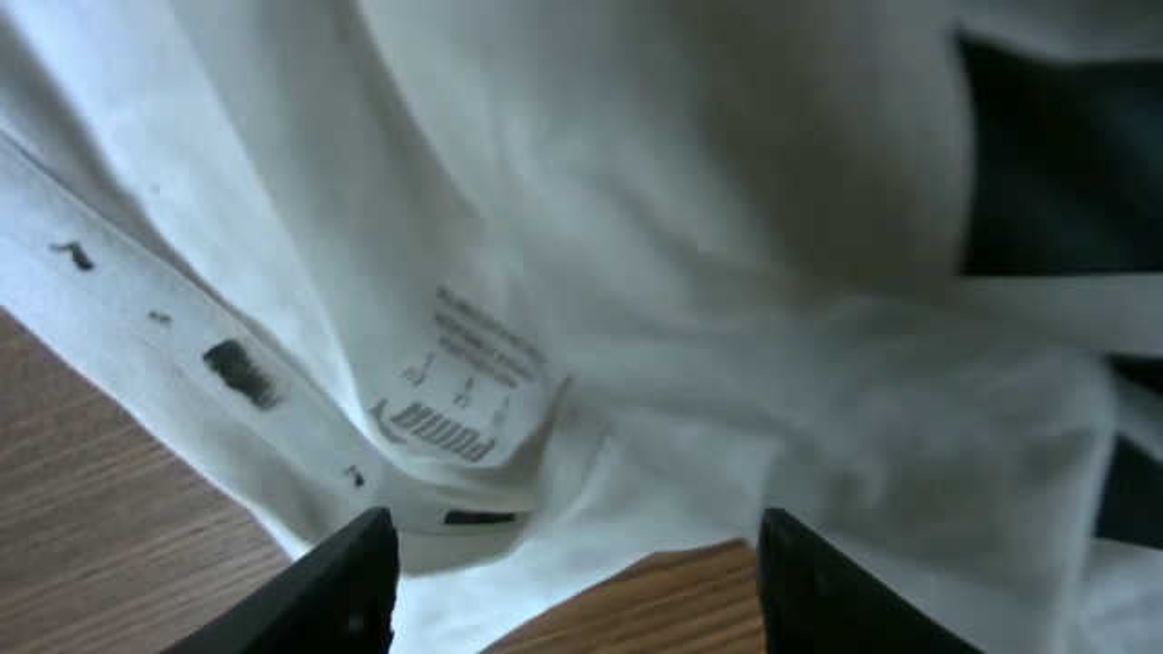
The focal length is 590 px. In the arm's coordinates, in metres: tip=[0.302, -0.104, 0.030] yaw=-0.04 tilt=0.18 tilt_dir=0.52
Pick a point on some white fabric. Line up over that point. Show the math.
White fabric: pixel (640, 182)
Where the gripper would land: (547, 400)
Gap right in the image ≈ 0.020 m
Gap up in the image ≈ 0.050 m
Image right, in the arm's axes = (cos(yaw), sin(yaw)) = (cos(-0.04), sin(-0.04)) = (0.999, -0.040)
Image up, in the arm's axes = (-sin(yaw), cos(yaw)) = (0.040, 0.999)
Move = gap right · image right + gap up · image up = 0.020 · (0.999, -0.040) + 0.050 · (0.040, 0.999) = (0.022, 0.049) m
Target = tip + move = (0.302, -0.104) + (0.022, 0.049) = (0.324, -0.055) m
Distance to move = √(0.022² + 0.049²) = 0.054 m
Lined up before the move (within 0.02 m)? 0.054 ≥ 0.02, so no
